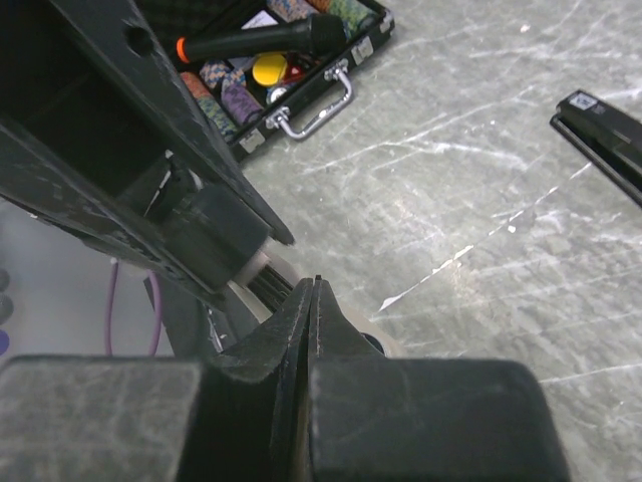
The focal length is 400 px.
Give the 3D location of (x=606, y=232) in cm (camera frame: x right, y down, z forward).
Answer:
(25.3, -0.6, 35.6)

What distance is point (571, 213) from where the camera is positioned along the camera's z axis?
0.371 m

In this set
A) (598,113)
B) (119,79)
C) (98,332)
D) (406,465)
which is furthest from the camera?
(98,332)

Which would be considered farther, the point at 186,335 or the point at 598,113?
the point at 186,335

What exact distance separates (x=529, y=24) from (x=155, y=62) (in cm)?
49.3

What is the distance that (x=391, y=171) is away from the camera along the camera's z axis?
451 mm

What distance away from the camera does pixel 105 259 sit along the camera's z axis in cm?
53.9

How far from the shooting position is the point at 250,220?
11.3 centimetres

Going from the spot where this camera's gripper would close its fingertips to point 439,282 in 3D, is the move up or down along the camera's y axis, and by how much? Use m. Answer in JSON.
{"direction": "down", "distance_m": 0.024}

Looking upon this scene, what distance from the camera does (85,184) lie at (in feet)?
0.390

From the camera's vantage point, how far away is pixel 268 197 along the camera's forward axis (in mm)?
495

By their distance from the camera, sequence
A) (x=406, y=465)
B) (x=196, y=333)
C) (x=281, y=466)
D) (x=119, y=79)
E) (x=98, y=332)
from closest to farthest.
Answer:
(x=406, y=465)
(x=281, y=466)
(x=119, y=79)
(x=196, y=333)
(x=98, y=332)

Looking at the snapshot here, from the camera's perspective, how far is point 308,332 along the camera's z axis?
96 mm

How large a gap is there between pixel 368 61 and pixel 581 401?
0.448m

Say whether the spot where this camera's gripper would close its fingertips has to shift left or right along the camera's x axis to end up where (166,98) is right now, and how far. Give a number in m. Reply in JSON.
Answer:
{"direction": "left", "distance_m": 0.045}

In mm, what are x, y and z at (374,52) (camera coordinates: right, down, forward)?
(62, -249, 525)

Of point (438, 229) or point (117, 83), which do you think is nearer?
point (117, 83)

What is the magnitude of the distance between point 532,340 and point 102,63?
36.4 cm

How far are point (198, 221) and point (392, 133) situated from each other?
1.308 ft

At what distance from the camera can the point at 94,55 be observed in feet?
0.379

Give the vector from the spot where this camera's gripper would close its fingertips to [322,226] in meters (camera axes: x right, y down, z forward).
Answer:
(-0.001, -0.033, 0.305)

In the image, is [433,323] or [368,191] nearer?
[433,323]

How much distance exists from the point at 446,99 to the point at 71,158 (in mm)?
420

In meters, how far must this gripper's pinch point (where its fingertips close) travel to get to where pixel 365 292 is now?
0.266

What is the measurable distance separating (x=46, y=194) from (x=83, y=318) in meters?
0.482

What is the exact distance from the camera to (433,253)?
0.400 meters

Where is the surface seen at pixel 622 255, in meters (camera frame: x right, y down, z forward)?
(0.260, 0.015, 0.345)
